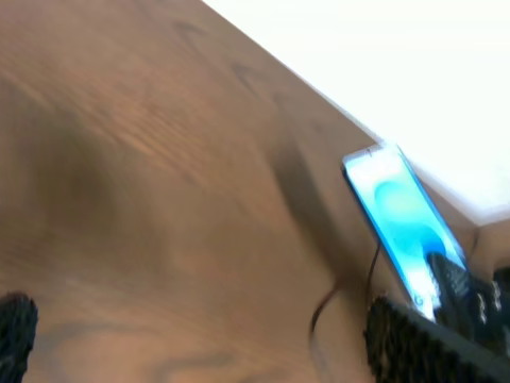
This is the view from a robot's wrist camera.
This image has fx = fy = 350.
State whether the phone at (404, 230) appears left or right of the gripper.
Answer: right
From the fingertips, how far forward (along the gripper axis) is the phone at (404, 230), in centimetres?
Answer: ~22.3 cm
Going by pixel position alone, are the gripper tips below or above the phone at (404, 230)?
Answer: below
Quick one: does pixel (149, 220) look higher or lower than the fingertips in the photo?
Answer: higher
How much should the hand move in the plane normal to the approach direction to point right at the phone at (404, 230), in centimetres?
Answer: right by 20.1 cm, then down by 11.4 cm
